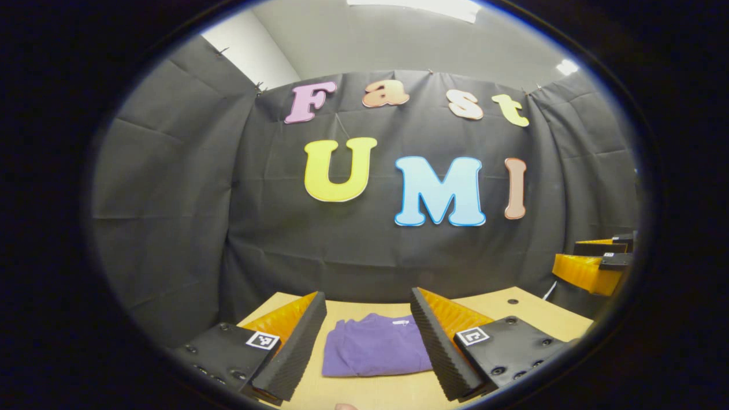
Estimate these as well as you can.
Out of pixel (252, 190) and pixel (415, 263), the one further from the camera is pixel (252, 190).
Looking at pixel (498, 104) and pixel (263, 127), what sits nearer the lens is pixel (498, 104).
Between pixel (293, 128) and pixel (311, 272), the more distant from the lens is pixel (293, 128).
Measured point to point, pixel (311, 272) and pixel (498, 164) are 1083 mm apart.
